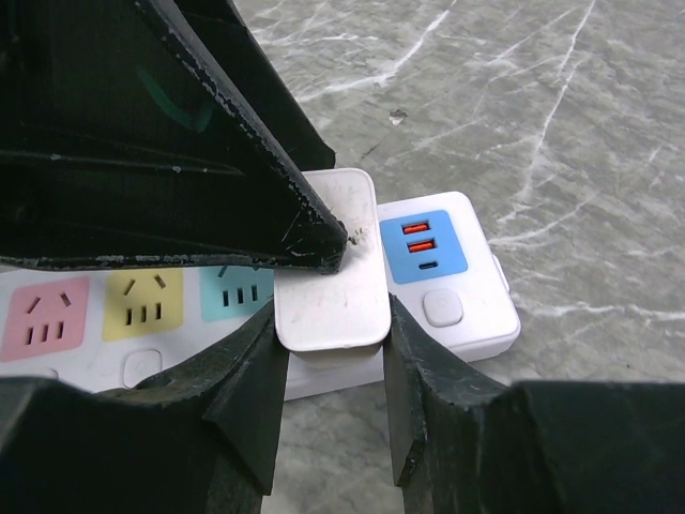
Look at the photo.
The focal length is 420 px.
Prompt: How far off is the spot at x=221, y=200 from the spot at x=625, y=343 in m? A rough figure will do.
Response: Roughly 0.20 meters.

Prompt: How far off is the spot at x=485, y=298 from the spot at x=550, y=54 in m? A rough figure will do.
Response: Roughly 0.22 meters.

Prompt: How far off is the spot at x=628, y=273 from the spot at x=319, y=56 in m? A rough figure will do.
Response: Roughly 0.25 meters.

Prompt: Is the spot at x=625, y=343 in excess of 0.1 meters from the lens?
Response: yes

